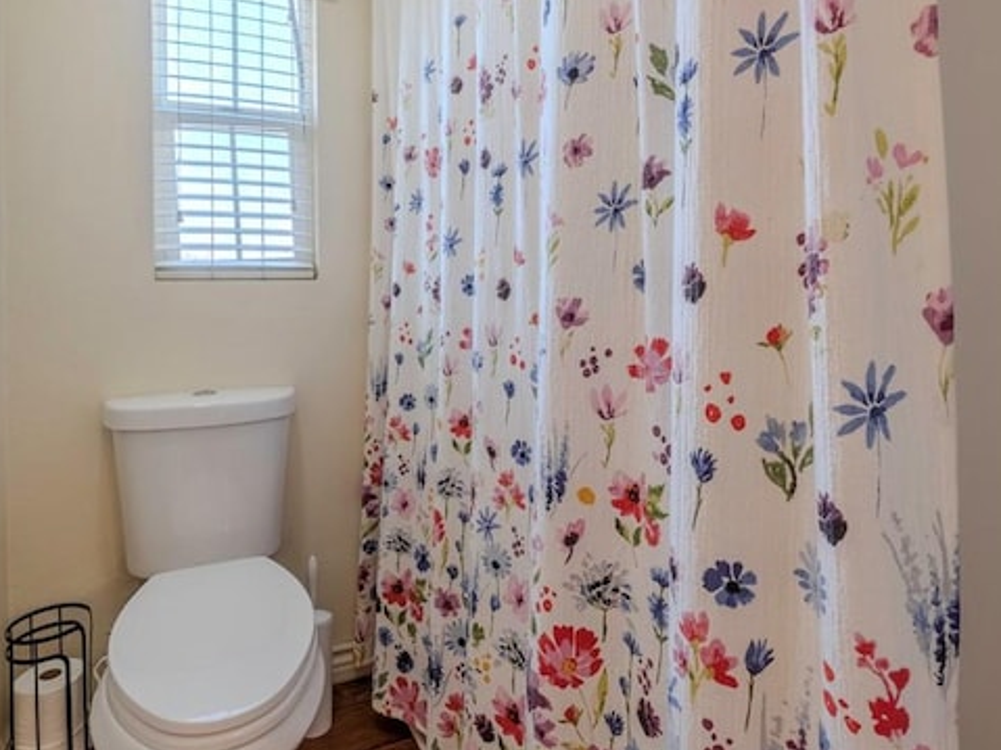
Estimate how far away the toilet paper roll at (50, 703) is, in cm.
125.5
